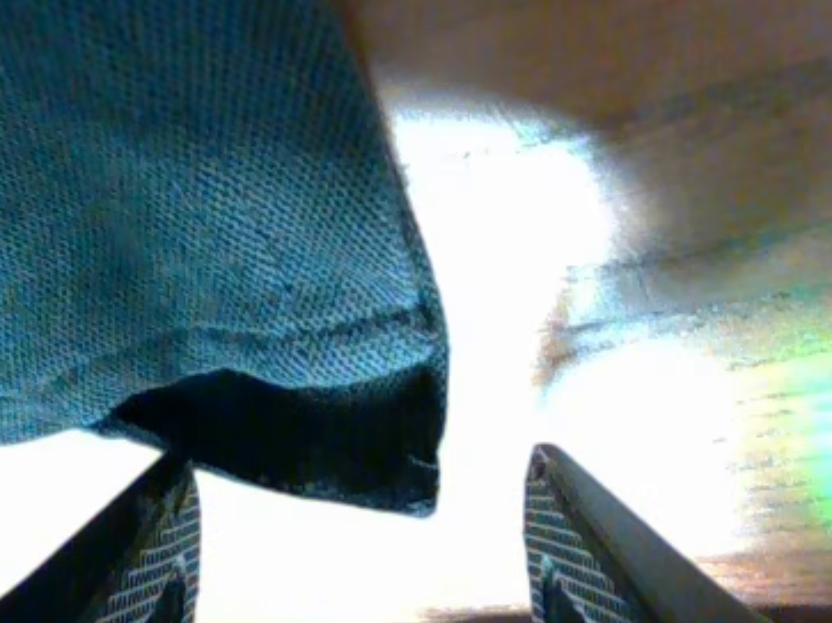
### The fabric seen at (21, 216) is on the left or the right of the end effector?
left

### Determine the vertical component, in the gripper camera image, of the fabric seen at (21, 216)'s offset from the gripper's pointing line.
up by 4.1 cm

